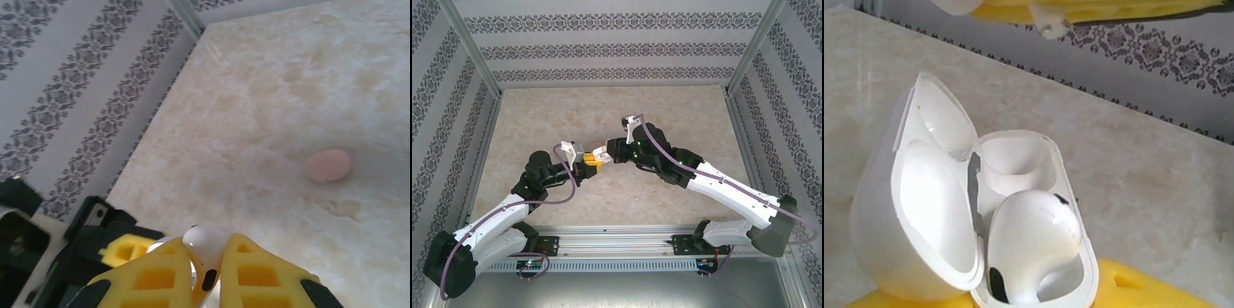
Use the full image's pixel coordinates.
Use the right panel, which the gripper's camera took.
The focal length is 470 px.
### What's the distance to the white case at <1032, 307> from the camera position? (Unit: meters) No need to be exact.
0.07 m

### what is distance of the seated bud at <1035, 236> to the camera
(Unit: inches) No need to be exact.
3 in

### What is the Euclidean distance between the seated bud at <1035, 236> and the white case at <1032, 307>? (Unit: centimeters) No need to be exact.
1 cm

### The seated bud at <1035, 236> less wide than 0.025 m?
Yes

